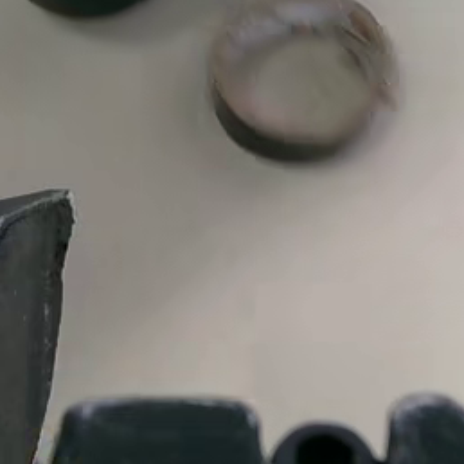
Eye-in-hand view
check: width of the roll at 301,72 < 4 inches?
Yep.
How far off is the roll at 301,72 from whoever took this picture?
About 21.4 centimeters.
